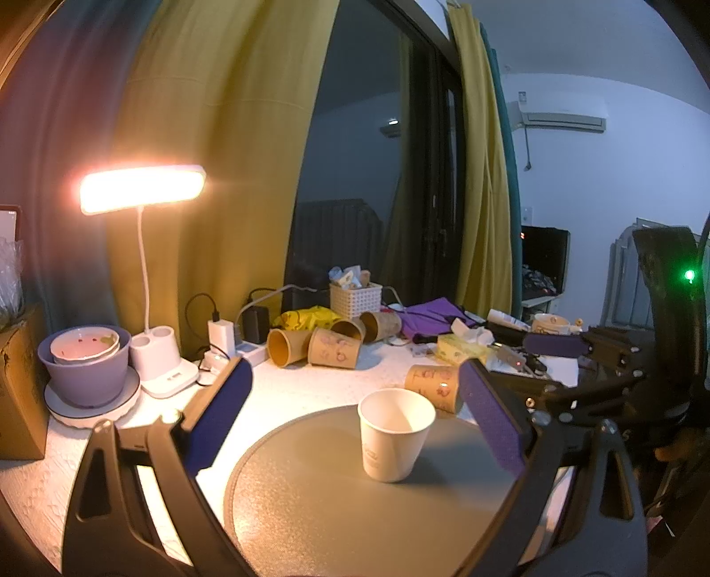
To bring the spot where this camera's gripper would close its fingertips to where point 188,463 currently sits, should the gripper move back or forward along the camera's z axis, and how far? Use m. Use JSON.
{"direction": "back", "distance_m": 0.071}

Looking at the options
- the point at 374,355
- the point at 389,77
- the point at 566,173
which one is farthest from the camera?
the point at 566,173

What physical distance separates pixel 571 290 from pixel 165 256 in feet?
7.607

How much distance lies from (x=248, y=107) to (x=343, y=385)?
519 mm

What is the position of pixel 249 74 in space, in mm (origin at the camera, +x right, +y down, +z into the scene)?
(-193, -396, 365)

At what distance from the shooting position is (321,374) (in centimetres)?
45.8

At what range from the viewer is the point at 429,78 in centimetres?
108.7

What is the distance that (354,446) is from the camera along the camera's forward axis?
279 mm

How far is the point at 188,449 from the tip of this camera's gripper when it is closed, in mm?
87

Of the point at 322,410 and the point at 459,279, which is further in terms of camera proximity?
the point at 459,279

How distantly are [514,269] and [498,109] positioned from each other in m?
0.868

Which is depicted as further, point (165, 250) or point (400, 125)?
point (400, 125)

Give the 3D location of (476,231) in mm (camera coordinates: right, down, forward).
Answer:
(568, -256, 1142)

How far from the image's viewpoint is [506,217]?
113.3 cm

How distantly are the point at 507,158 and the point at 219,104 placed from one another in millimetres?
1315

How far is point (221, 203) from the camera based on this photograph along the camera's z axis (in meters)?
0.424

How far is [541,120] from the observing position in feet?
5.074

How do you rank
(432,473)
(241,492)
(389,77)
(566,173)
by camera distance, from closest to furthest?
(241,492)
(432,473)
(389,77)
(566,173)

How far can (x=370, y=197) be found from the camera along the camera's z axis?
110.3 cm

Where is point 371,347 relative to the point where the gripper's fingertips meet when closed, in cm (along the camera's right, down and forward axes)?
(4.1, 9.6, 45.4)

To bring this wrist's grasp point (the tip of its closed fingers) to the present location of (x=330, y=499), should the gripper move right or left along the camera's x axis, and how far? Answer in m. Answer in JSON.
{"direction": "left", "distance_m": 0.021}

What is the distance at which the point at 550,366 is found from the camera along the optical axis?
0.449 metres

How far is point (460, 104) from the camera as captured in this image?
1.134 metres

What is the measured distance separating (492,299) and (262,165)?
113.6cm

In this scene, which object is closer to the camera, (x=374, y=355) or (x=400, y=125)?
(x=374, y=355)

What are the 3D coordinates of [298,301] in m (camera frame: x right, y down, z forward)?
(-0.139, 0.037, 0.697)

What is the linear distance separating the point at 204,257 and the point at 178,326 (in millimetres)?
132
